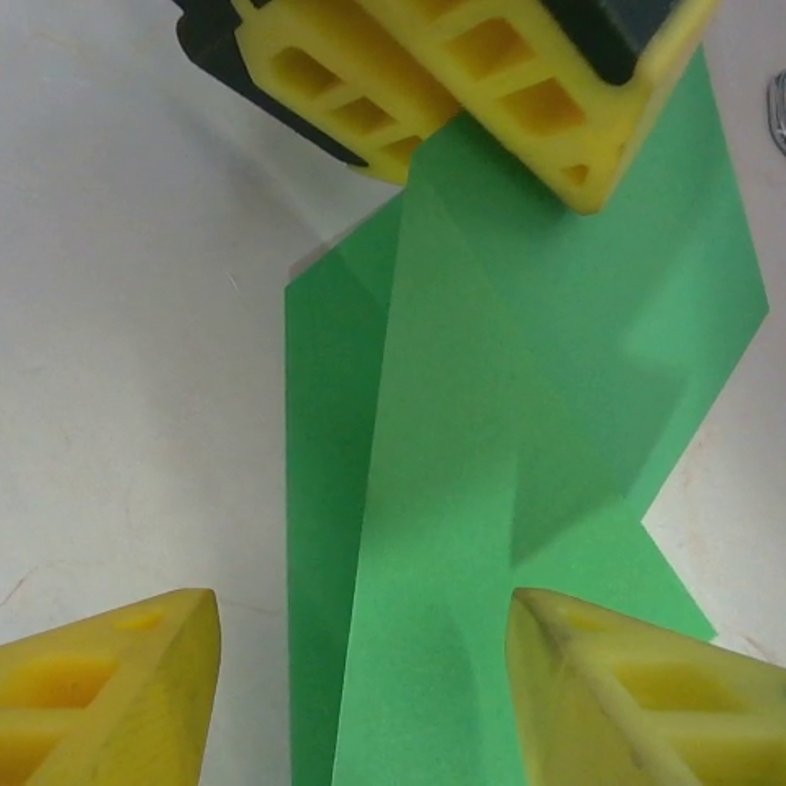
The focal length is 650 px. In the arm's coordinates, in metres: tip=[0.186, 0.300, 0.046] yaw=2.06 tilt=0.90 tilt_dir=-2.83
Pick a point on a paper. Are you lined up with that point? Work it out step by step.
Paper: at (531, 293)
Where the gripper would land if lowered straight down: (344, 629)
Offset right in the image ≈ 0.029 m
Offset up in the image ≈ 0.056 m
Image right, in the arm's axes = (cos(yaw), sin(yaw)) = (cos(2.06), sin(2.06)) = (-0.470, 0.883)
Image up, in the arm's axes = (-sin(yaw), cos(yaw)) = (-0.883, -0.470)
Move = offset right * image right + offset up * image up = 0.029 * (-0.470, 0.883) + 0.056 * (-0.883, -0.470) = (-0.063, -0.001) m
New position = tip + move = (0.186, 0.300) + (-0.063, -0.001) = (0.123, 0.299) m
Length of the move = sqrt((-0.063)^2 + (-0.001)^2) = 0.063 m
Lined up (within 0.02 m)? 0.063 >= 0.02, so no
